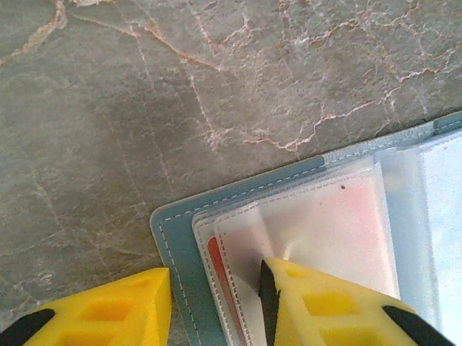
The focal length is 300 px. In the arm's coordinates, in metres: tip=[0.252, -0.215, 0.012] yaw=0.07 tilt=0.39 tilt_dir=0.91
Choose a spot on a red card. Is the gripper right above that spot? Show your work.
Red card: pixel (215, 258)
Where the gripper would land: (215, 273)
Offset right in the image ≈ 0.000 m
Offset up in the image ≈ 0.005 m
Image right, in the arm's axes = (cos(yaw), sin(yaw)) = (cos(0.07), sin(0.07)) = (0.998, 0.070)
Image up, in the arm's axes = (-sin(yaw), cos(yaw)) = (-0.070, 0.998)
Move = offset right · image right + offset up · image up = 0.000 · (0.998, 0.070) + 0.005 · (-0.070, 0.998) = (0.000, 0.005) m
Target = tip + move = (0.252, -0.215) + (0.000, 0.005) = (0.252, -0.210) m
Distance to move = √(0.000² + 0.005²) = 0.005 m
Lined up (within 0.02 m)? 0.005 < 0.02, so yes
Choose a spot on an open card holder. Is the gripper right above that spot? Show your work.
Open card holder: pixel (173, 235)
Where the gripper would land: (215, 273)
Offset right in the image ≈ -0.012 m
Offset up in the image ≈ 0.013 m
Image right, in the arm's axes = (cos(yaw), sin(yaw)) = (cos(0.07), sin(0.07)) = (0.998, 0.070)
Image up, in the arm's axes = (-sin(yaw), cos(yaw)) = (-0.070, 0.998)
Move = offset right · image right + offset up · image up = -0.012 · (0.998, 0.070) + 0.013 · (-0.070, 0.998) = (-0.013, 0.012) m
Target = tip + move = (0.252, -0.215) + (-0.013, 0.012) = (0.239, -0.203) m
Distance to move = √((-0.013)² + 0.012²) = 0.018 m
Lined up (within 0.02 m)? 0.018 < 0.02, so yes
